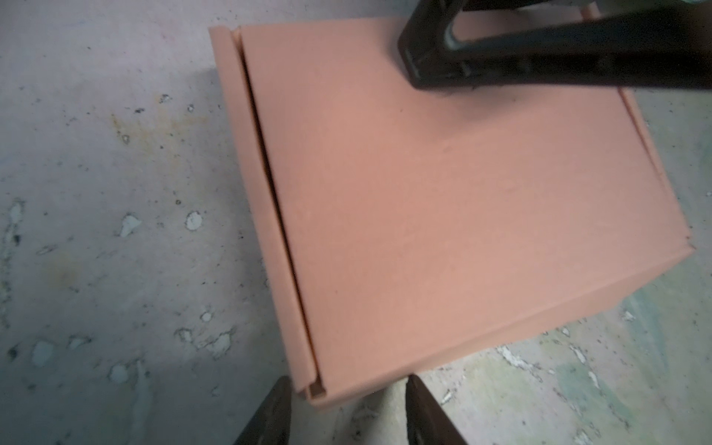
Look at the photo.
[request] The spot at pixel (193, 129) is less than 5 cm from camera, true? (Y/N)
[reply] N
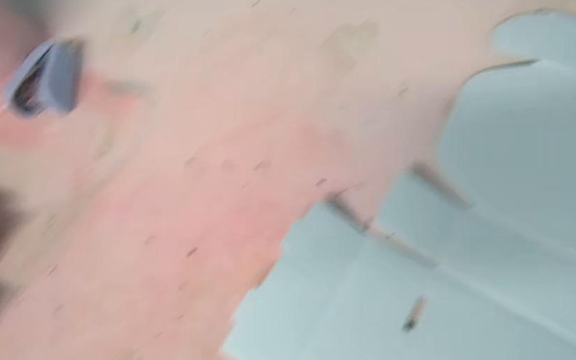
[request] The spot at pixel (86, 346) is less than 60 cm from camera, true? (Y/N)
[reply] Y
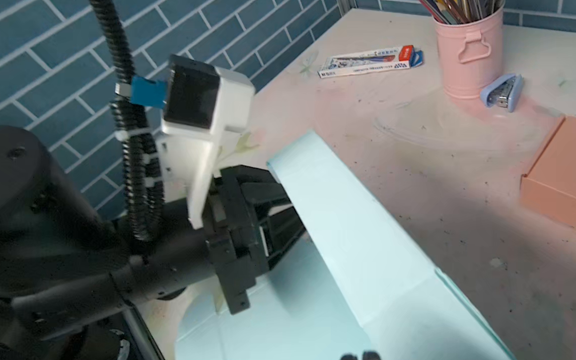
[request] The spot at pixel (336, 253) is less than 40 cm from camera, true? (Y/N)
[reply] Y
